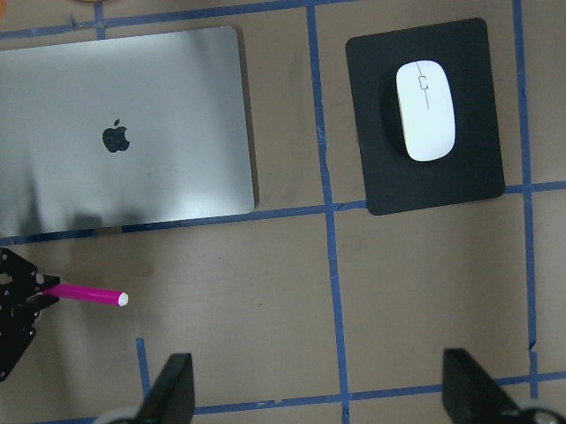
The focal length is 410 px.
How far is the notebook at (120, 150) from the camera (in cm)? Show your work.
True size ≈ 21.1 cm
Edges: (108, 40), (128, 223)
Apparent size = √((128 − 108)² + (223 − 40)²) = 184 px
Distance from the camera = focal length × true size ÷ apparent size = 410 × 21.1 ÷ 184 = 47.0 cm
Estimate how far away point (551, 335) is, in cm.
50.7
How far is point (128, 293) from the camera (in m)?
0.501
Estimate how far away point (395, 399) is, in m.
0.514
